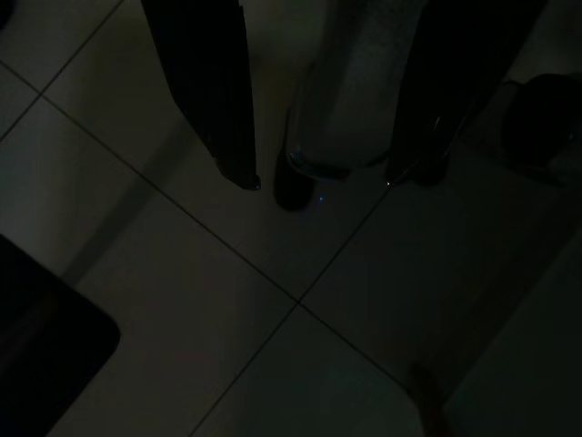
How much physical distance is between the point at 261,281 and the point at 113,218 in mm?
294

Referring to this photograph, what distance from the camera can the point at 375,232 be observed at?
0.669 meters

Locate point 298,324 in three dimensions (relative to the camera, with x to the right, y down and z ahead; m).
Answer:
(0.016, 0.187, 0.677)

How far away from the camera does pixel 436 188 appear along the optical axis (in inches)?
26.31

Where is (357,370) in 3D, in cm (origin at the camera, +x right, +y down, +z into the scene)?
(12.8, 27.7, 68.1)

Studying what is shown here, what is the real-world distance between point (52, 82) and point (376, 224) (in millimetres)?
645

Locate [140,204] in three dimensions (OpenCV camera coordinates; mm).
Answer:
(-272, -37, 653)

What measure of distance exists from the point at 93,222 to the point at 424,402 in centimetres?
65.0

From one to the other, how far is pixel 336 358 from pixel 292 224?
267mm

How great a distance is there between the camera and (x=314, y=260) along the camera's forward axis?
2.197 ft

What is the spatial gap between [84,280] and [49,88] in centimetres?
35.4

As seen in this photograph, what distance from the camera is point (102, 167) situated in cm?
65.0

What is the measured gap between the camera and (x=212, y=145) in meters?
0.086

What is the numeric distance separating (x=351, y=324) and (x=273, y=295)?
0.157 metres

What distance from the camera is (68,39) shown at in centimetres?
64.6

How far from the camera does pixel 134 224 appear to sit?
654mm

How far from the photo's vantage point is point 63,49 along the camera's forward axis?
64.6cm

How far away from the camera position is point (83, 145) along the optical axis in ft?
2.128
